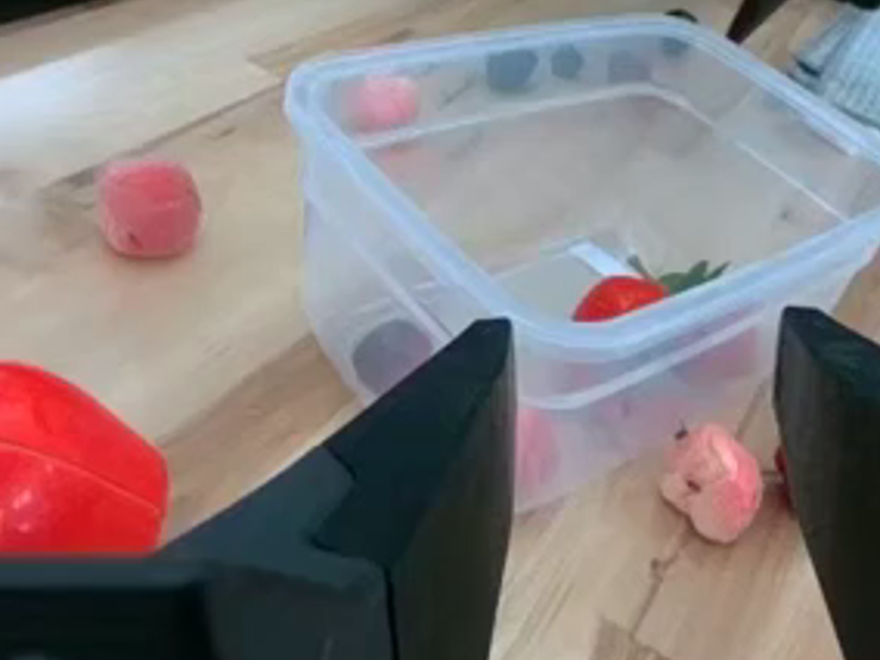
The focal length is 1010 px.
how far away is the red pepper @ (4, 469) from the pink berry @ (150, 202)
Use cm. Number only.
12.8
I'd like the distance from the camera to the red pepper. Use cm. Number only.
18.4
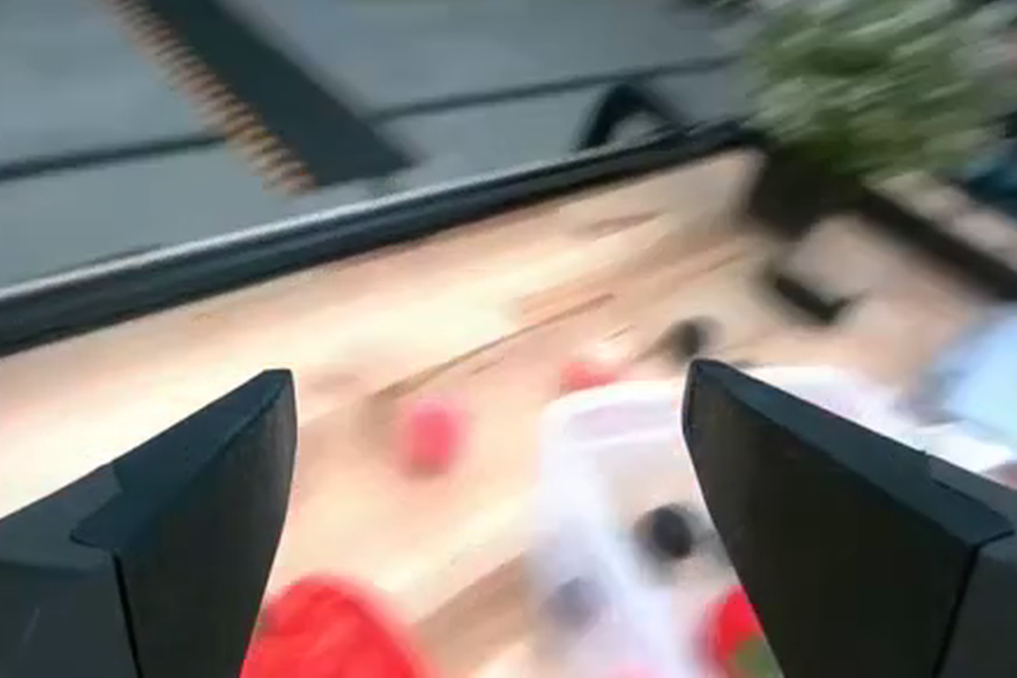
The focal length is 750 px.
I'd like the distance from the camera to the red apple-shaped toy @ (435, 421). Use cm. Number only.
33.7
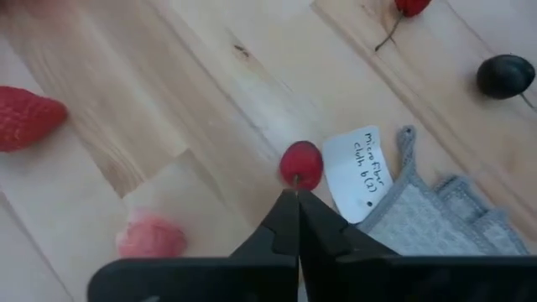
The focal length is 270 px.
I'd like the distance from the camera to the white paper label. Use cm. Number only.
14.7
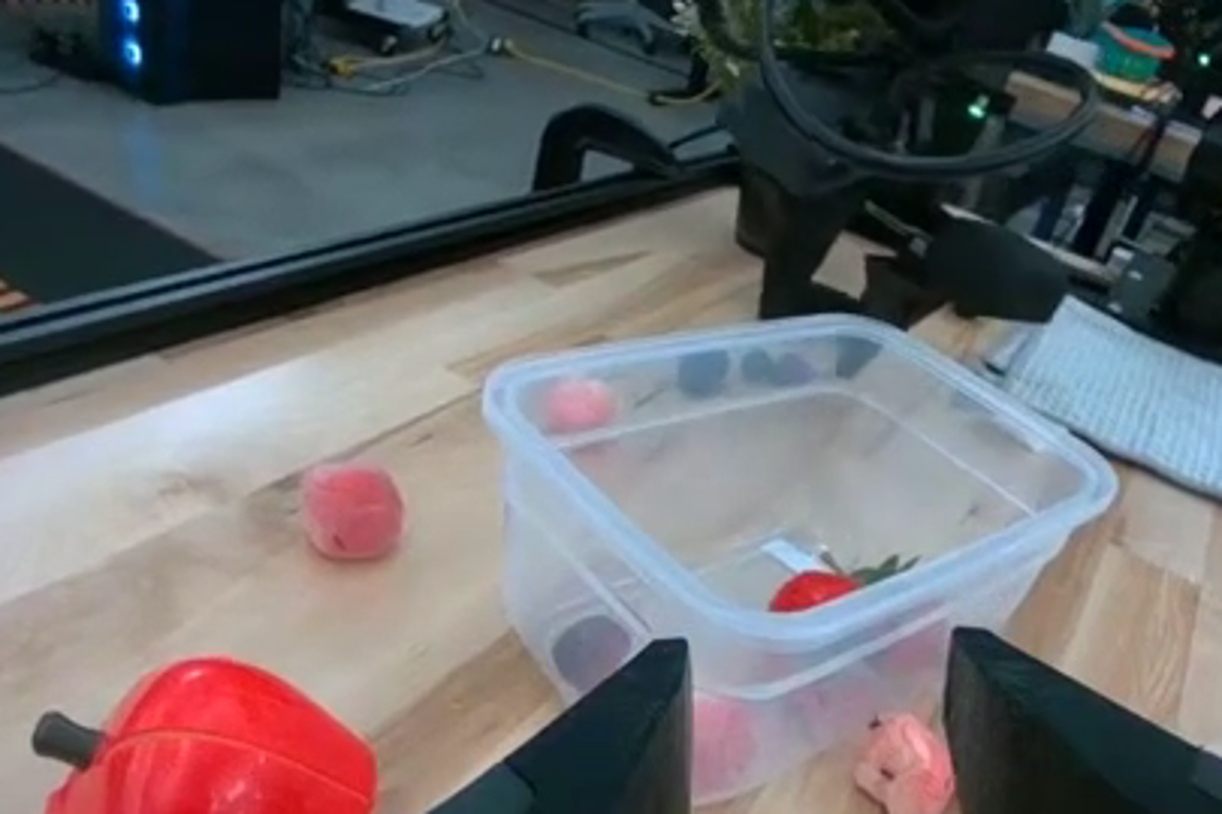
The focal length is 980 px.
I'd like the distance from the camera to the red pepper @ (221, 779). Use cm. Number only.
18.3
